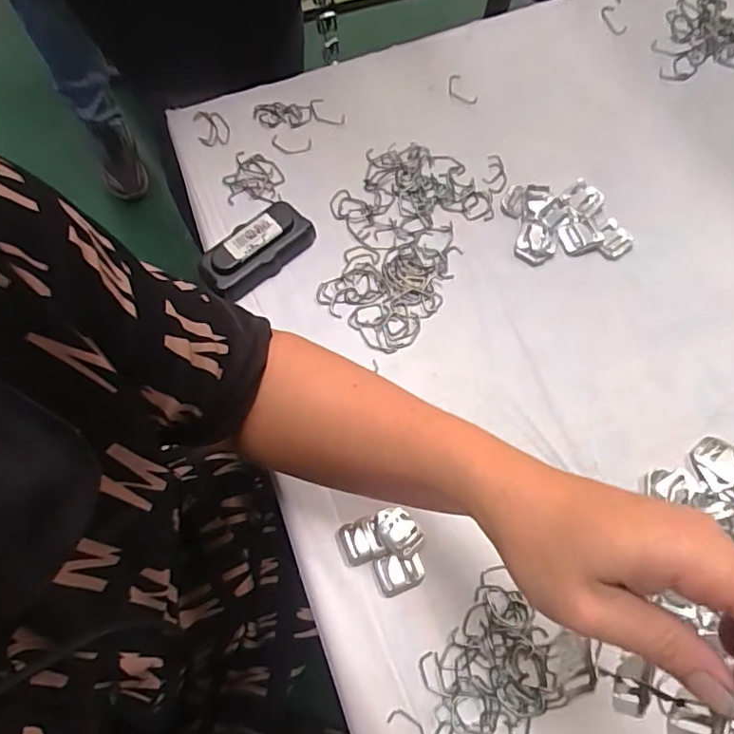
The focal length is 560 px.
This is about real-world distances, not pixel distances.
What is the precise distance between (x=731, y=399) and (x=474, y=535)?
0.245 meters

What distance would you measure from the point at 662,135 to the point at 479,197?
20.4 centimetres

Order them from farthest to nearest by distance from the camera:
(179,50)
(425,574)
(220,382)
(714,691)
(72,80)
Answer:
(72,80) → (179,50) → (425,574) → (220,382) → (714,691)

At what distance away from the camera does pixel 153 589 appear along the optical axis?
31.1 centimetres

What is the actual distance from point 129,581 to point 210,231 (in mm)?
337

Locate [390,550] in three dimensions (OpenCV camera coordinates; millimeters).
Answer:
(18, 139, 412)

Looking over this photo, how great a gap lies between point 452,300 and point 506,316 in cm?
4.9

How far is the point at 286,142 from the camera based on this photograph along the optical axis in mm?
572

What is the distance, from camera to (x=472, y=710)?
0.373 metres

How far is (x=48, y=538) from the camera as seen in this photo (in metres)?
0.212

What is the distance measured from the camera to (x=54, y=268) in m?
0.210

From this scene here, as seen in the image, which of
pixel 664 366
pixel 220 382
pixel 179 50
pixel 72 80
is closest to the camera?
pixel 220 382

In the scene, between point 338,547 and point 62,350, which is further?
point 338,547

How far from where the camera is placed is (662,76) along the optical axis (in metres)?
0.609

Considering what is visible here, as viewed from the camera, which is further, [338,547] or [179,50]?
[179,50]

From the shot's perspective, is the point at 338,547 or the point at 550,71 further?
the point at 550,71

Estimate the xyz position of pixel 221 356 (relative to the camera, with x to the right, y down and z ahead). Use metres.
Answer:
(-0.077, -0.005, 0.296)

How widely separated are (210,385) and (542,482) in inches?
6.79

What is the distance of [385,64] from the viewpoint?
611 mm

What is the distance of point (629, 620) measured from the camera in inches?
7.70

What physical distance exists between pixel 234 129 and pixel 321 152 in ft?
0.303

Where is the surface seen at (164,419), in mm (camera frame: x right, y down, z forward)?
(-104, 28, 284)

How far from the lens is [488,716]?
0.371m
